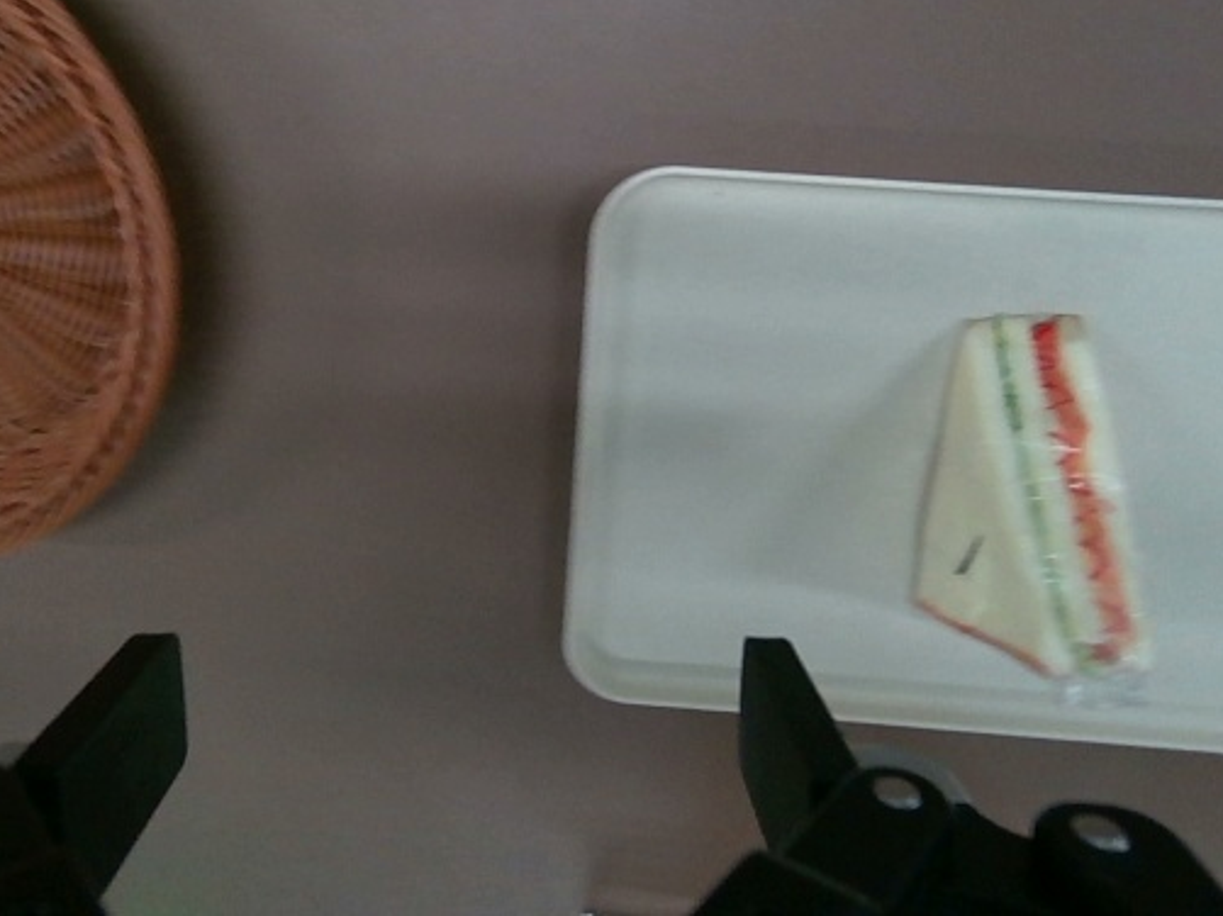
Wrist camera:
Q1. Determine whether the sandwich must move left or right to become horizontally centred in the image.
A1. left

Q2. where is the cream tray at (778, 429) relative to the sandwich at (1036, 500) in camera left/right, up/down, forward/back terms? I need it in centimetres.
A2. 7.7 to the left / 1.9 up / 7.9 forward

